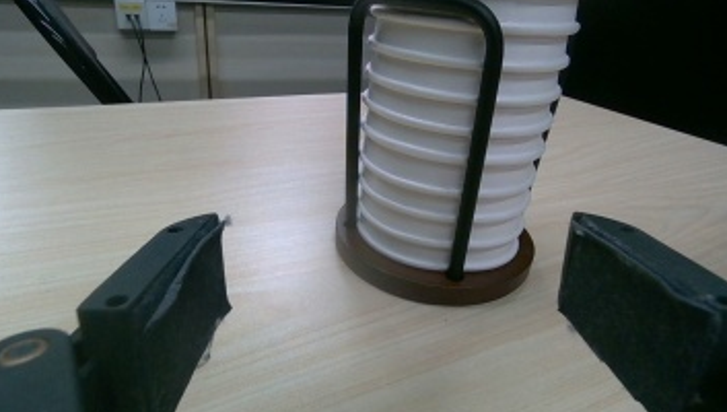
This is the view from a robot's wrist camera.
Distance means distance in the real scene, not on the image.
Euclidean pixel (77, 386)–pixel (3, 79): 1.59 metres
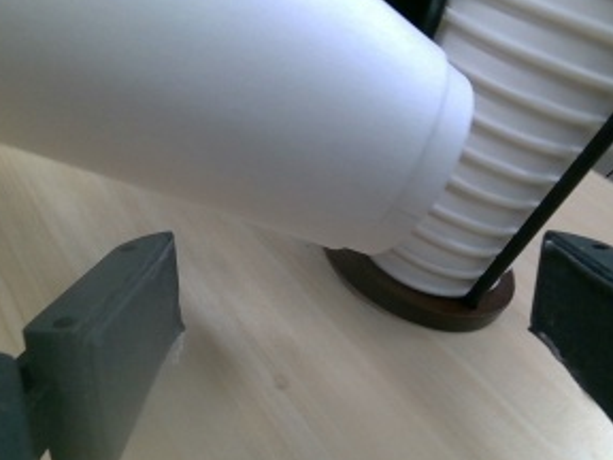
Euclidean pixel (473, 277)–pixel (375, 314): 0.05 metres
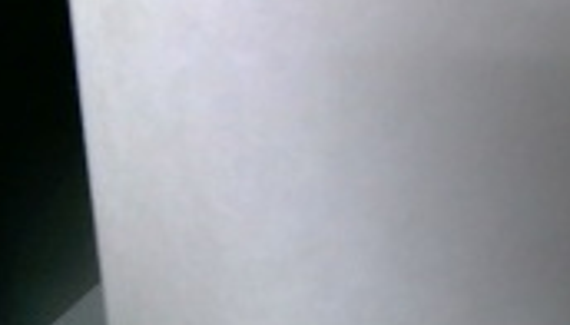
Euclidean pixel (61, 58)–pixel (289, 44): 1.31 metres
